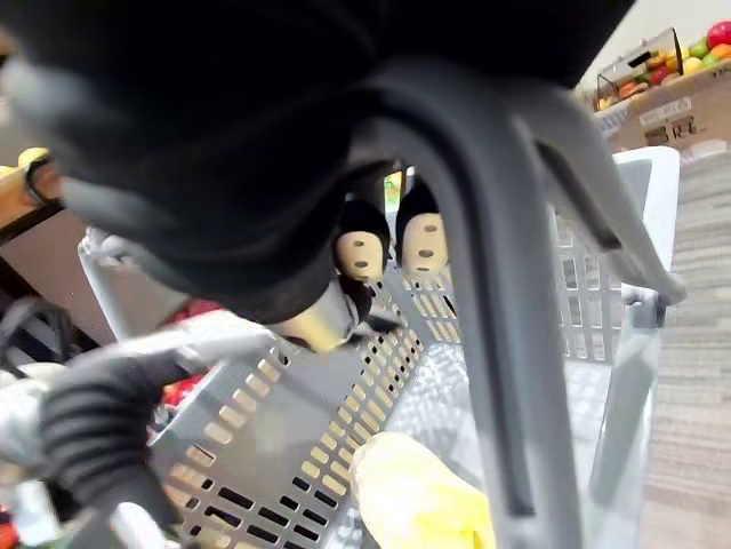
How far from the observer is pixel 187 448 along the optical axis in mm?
249

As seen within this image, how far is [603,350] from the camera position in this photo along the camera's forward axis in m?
0.296

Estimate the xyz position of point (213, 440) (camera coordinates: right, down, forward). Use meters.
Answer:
(-0.108, 0.115, 0.259)

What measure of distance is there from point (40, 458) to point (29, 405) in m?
0.034

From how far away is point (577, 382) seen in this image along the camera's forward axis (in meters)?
0.302

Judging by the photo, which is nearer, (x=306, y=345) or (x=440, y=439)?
(x=306, y=345)

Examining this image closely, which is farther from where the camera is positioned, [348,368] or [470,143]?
[348,368]

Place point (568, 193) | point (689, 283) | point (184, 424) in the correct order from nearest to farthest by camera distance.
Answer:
1. point (568, 193)
2. point (184, 424)
3. point (689, 283)

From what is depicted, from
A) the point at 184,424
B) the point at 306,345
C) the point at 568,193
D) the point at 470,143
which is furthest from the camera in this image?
the point at 184,424

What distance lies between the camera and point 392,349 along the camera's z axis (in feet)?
1.307

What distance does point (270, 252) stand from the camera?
0.212 ft

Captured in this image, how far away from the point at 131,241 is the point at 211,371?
8.33 inches

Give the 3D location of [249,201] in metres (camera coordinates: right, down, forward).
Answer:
(-0.017, -0.014, 0.055)

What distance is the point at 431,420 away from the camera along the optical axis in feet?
1.188

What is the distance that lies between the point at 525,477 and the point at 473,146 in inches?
2.08

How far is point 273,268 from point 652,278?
0.117 meters

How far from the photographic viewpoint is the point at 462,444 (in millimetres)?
325

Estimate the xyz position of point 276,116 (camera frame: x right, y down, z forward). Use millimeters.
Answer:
(-11, -25, 50)

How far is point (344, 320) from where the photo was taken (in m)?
0.103

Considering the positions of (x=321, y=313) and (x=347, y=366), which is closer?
(x=321, y=313)

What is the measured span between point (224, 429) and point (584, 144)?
11.03 inches

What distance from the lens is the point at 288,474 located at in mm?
301
